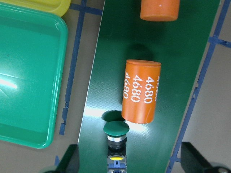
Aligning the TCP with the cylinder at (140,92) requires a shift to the right.
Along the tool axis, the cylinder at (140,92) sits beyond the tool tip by 53 mm.
